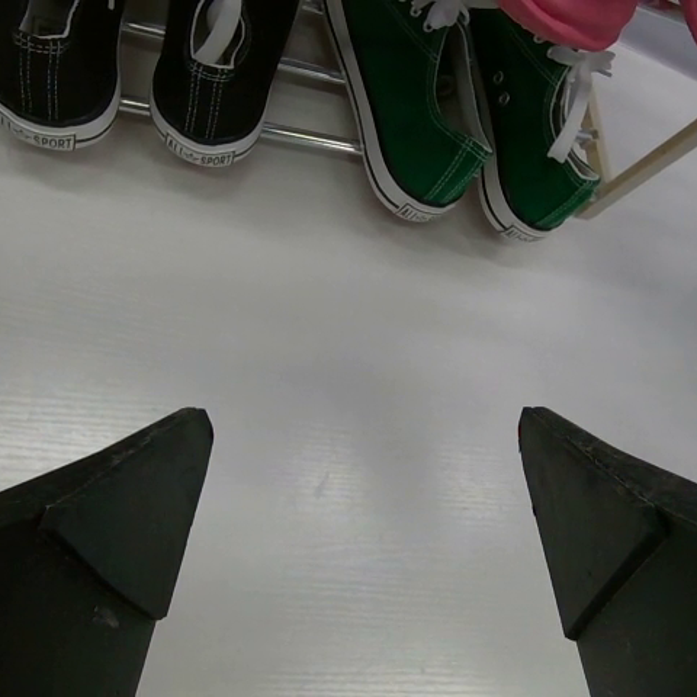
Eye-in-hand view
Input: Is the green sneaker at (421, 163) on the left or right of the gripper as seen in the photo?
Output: right
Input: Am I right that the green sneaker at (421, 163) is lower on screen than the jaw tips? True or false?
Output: false
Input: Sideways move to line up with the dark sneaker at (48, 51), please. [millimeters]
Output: left by 151 millimeters
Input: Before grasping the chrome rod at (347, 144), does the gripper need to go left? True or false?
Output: true
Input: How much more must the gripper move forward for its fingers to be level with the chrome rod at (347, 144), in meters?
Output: 0.283 meters
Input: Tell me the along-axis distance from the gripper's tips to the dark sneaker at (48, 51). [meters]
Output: 0.194 meters
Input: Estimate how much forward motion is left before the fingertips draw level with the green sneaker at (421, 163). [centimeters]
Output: 23.4 centimeters
